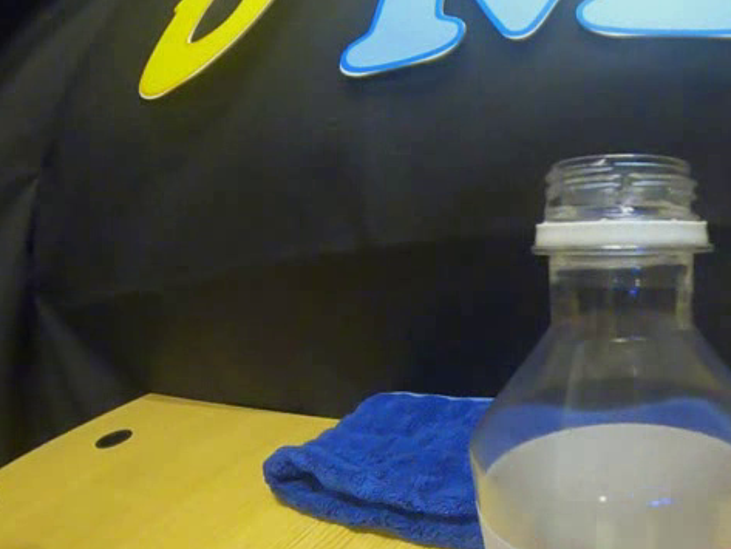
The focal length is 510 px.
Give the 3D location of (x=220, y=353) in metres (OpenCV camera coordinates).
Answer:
(-0.180, 0.089, 0.568)

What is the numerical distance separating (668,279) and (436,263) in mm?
319

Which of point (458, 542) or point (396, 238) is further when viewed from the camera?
point (396, 238)

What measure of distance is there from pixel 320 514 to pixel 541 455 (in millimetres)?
275

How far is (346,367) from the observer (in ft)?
1.503

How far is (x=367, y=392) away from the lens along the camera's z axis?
452 millimetres

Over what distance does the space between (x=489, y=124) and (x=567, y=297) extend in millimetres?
311

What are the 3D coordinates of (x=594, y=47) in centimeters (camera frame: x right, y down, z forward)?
(13.8, -20.3, 31.1)

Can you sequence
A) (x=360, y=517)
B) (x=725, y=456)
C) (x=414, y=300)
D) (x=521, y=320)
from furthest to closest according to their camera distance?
(x=414, y=300)
(x=521, y=320)
(x=360, y=517)
(x=725, y=456)

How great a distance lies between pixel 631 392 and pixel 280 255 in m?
0.434

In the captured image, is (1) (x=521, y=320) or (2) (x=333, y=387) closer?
(1) (x=521, y=320)

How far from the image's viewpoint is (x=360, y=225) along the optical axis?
42.3 centimetres

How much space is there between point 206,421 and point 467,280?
1.251ft

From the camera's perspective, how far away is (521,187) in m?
0.345

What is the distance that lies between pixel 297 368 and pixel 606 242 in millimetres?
452

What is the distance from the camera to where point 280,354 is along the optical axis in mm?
507

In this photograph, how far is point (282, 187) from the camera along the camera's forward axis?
18.57 inches

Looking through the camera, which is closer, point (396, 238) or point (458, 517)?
point (458, 517)

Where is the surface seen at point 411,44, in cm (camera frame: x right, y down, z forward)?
(1.0, -22.5, 39.0)

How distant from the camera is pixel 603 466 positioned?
6.1 centimetres

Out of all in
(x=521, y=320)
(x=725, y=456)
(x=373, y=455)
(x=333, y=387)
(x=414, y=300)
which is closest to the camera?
(x=725, y=456)

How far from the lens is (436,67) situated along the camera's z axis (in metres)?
0.378

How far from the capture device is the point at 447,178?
1.234ft
